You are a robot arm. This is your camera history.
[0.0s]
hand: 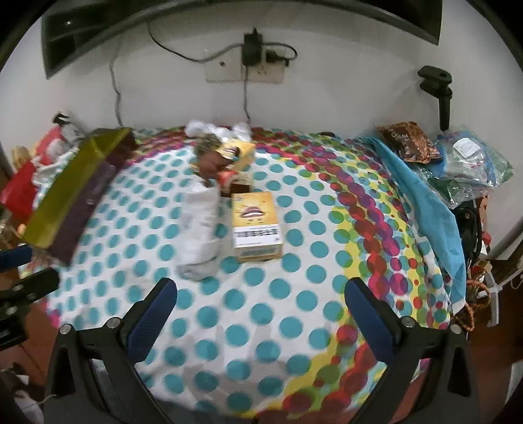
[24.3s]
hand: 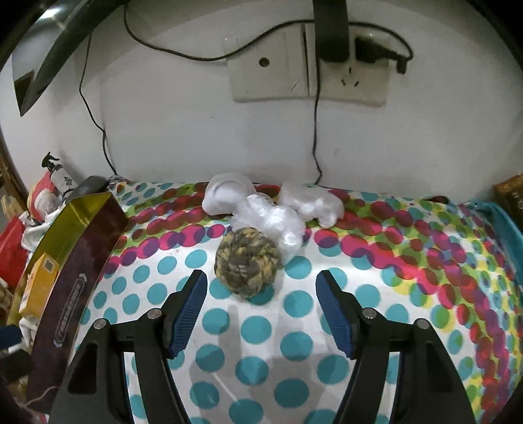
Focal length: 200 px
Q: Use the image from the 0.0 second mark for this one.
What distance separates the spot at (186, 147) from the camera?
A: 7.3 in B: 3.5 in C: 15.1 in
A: C
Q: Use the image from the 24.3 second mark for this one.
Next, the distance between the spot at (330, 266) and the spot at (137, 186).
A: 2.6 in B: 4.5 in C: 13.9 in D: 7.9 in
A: C
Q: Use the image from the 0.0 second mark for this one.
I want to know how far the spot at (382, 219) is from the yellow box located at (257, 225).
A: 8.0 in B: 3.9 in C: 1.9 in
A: A
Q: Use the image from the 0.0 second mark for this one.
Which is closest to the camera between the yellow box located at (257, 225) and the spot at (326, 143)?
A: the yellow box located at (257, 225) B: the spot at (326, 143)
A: A
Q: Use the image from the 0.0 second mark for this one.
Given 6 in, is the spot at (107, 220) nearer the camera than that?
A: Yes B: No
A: B
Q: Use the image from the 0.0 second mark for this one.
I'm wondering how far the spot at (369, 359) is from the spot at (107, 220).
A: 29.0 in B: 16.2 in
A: B
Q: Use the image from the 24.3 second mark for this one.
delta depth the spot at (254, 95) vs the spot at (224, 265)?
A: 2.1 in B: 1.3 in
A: A
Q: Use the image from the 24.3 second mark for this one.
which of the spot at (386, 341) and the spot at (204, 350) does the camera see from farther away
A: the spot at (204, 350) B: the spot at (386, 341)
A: A
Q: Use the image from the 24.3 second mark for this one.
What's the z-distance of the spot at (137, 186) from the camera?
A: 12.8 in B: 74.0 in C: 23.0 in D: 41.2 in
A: A
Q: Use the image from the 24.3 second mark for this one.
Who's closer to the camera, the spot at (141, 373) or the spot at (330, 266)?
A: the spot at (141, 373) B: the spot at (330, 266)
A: A
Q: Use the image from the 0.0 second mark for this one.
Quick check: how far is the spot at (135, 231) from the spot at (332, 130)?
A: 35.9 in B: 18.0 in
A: B
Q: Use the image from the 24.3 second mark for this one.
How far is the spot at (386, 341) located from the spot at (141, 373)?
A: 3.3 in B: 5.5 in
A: A
